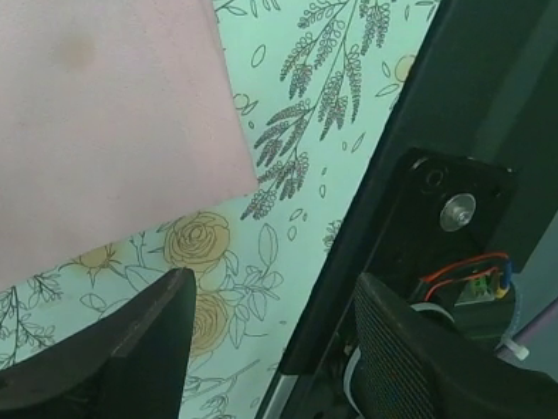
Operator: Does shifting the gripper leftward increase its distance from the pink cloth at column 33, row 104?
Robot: no
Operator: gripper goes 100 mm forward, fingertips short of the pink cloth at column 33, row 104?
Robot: no
